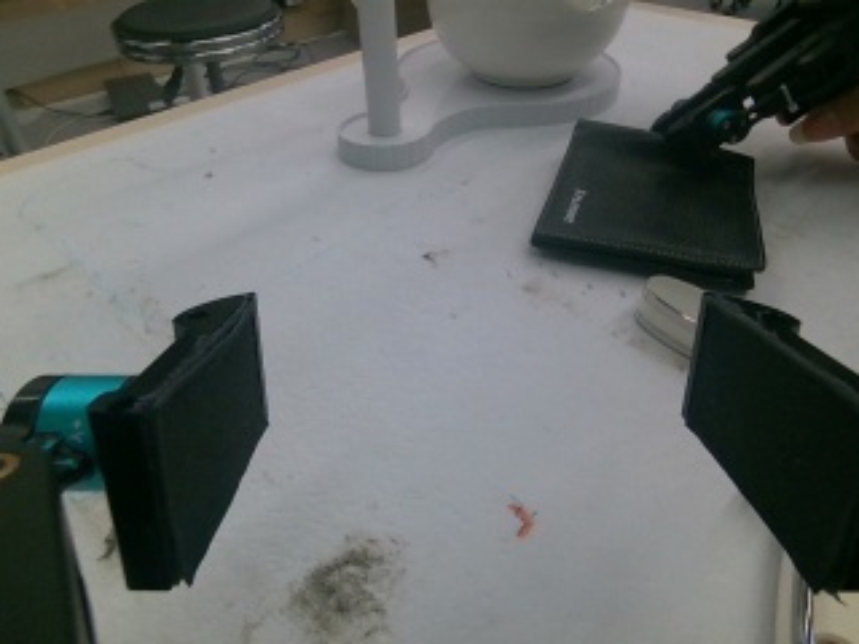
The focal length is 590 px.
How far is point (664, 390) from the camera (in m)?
0.210
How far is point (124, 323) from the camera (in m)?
0.243
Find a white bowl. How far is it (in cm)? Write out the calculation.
Pixel: (524, 44)
Edges: (444, 44), (608, 44)
Size in pixels = 608 - 444 = 164 px
Real size: about 10.7 cm
Distance from the camera = focal length * real size / size in pixels = 590 * 10.7 / 164 = 38.5 cm
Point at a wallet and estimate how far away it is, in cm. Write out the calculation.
Pixel: (648, 210)
Edges: (554, 180), (757, 229)
Size in pixels = sqrt((757 - 554)^2 + (229 - 180)^2) = 209 px
Real size: about 9.7 cm
Distance from the camera = focal length * real size / size in pixels = 590 * 9.7 / 209 = 27.4 cm
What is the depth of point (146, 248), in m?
0.285
